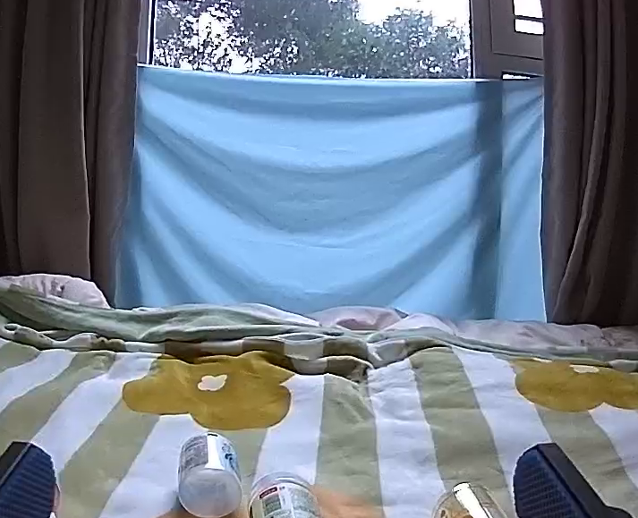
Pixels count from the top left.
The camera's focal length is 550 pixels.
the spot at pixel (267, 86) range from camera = 1329 mm
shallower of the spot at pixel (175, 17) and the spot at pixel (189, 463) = The spot at pixel (189, 463)
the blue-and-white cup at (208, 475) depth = 478 mm
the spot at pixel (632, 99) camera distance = 1115 mm
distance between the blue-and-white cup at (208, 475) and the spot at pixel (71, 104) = 956 mm
